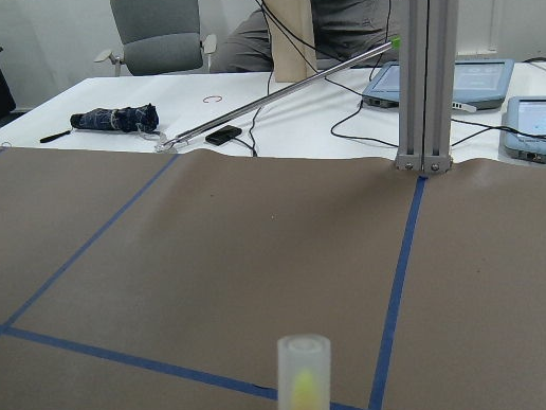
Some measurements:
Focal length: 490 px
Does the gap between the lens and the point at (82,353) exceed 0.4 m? Yes
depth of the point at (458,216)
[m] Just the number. 0.572
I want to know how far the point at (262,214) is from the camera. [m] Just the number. 0.636
